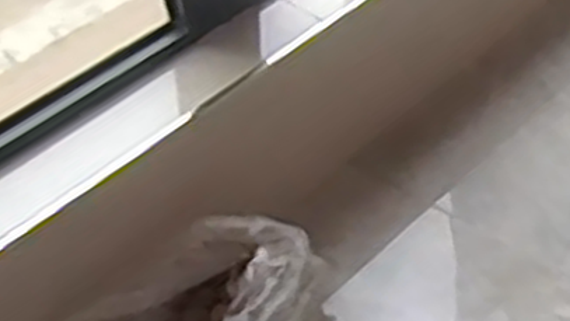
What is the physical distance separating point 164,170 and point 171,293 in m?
0.261

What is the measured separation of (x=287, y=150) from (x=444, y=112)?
309mm

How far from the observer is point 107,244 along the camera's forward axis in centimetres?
147.4

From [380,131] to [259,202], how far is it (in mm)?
262

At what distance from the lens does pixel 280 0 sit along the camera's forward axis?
1488mm

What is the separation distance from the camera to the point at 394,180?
5.072ft

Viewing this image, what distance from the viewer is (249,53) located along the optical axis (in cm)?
151.8

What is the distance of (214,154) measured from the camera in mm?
1568

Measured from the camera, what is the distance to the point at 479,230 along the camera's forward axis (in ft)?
4.638

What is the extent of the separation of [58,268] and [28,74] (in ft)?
0.884

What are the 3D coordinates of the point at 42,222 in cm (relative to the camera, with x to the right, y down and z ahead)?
(-33.4, 8.6, 143.4)

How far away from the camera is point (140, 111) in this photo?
1497 millimetres

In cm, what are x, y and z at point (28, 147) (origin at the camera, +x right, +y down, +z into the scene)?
(-34.5, -1.7, 140.4)

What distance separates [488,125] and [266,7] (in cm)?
42.4

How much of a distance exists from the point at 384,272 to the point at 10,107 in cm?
54.9

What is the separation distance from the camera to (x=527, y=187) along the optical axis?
1.482 metres

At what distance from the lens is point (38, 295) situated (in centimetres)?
140.5

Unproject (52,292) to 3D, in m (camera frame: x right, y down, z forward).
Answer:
(-0.317, 0.181, 1.416)
